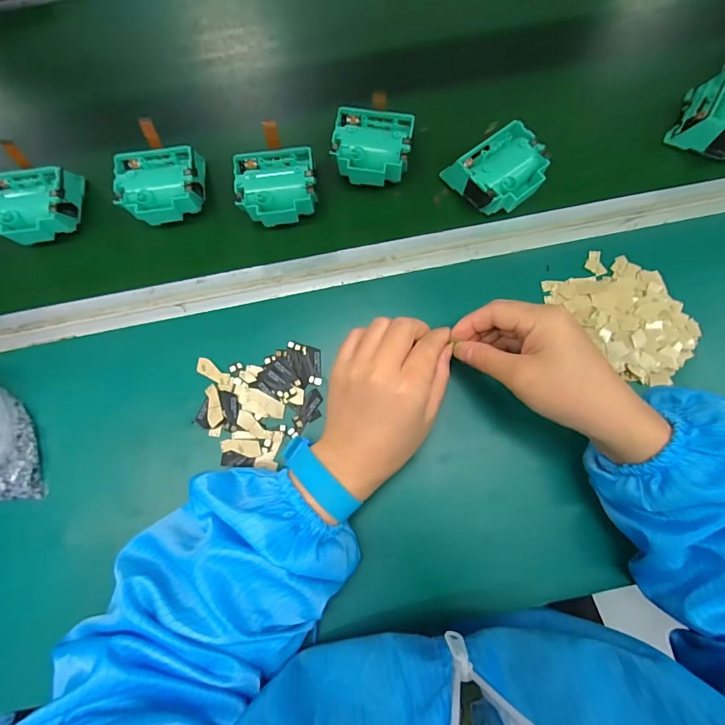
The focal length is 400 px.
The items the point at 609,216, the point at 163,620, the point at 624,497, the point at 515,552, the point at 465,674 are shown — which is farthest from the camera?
the point at 609,216

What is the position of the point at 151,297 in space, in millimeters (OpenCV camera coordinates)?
(-203, -62, 389)

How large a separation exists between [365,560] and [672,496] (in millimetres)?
228

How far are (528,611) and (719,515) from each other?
0.522 ft

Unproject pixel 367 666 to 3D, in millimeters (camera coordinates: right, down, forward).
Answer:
(3, 193, 256)

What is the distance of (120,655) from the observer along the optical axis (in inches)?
9.28

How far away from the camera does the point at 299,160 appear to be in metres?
0.381

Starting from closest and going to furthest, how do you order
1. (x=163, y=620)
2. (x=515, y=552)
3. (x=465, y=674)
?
(x=465, y=674) → (x=163, y=620) → (x=515, y=552)

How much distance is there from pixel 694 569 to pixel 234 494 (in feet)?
1.057

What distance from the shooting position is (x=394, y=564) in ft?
1.122

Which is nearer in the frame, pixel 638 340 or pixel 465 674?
pixel 465 674

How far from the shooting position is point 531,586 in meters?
0.336

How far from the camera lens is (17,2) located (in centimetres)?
50.2

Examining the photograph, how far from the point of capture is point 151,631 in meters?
0.248

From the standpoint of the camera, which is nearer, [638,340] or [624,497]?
[624,497]

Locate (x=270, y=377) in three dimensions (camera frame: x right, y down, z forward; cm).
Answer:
(-8.3, 1.3, 36.4)

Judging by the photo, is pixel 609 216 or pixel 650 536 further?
pixel 609 216

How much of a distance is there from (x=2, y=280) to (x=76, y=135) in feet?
1.041

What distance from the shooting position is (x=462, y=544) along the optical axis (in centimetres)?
34.0

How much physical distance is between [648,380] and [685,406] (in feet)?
0.253

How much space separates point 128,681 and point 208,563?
69 millimetres

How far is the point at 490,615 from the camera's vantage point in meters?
0.326

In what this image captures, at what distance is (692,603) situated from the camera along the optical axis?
27.0cm
